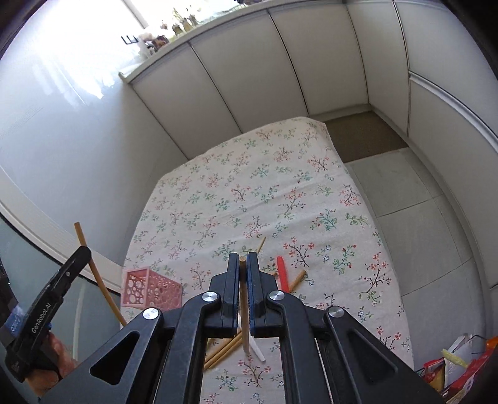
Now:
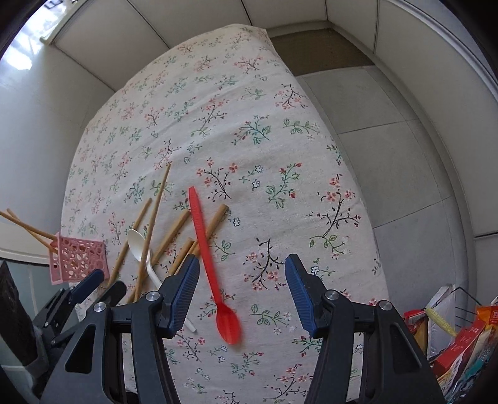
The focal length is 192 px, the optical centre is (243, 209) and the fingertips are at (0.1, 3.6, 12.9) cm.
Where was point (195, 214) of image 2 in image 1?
[281, 276]
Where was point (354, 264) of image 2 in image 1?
[386, 309]
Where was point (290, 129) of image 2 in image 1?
[350, 221]
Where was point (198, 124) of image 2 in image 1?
[282, 209]
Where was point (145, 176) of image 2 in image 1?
[235, 241]
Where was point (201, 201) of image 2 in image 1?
[286, 267]
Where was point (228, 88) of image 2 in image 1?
[305, 182]
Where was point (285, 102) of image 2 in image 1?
[346, 200]
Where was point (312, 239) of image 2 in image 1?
[360, 294]
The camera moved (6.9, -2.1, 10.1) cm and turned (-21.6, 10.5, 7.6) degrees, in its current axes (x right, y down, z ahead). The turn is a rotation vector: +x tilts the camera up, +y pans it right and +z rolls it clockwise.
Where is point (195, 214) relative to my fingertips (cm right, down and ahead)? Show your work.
Same point in image 1: (281, 276)
Lens distortion: too large to triangulate
Depth by eye ≈ 22.1 cm
Right of the camera ≈ -5.7 cm
Down from the camera ≈ 0.6 cm
Offset = (right, down, depth) − fingertips = (-5.7, 0.6, 22.1) − (0.1, 3.6, 12.9) = (-5.8, -3.0, 9.2) cm
If I closed now, would that point be between the fingertips? no
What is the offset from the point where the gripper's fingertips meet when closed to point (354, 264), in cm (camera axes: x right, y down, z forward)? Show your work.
Same point in image 1: (386, 309)
Lens distortion: too large to triangulate
Depth by eye ≈ 16.2 cm
Right of the camera ≈ 11.1 cm
Down from the camera ≈ 5.5 cm
Offset = (right, down, depth) − fingertips = (11.1, 5.5, 16.2) − (0.1, 3.6, 12.9) = (11.0, 1.9, 3.3) cm
If I closed now, would that point be between the fingertips? no
